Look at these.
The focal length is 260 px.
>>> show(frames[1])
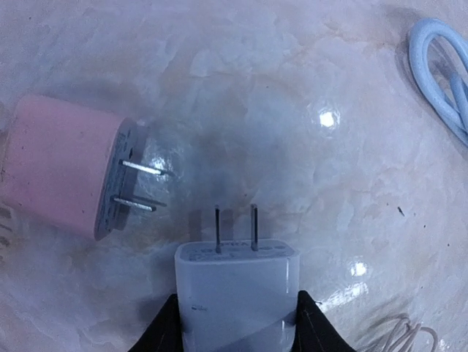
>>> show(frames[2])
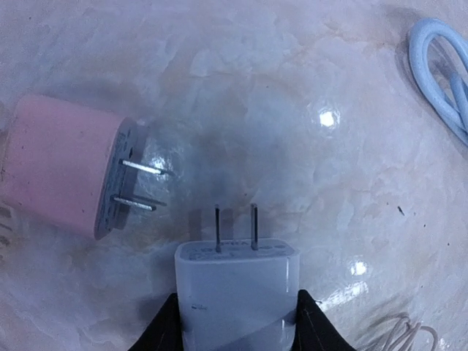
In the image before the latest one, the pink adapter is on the left.
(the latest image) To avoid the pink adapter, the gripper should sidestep right.
